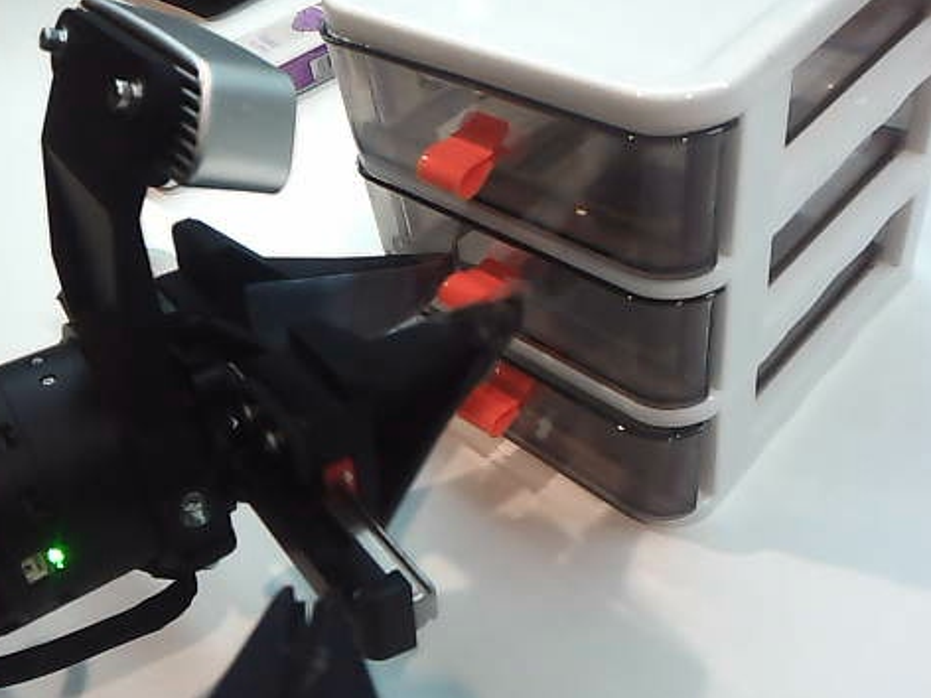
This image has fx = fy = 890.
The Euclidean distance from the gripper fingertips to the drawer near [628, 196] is 5.7 inches.
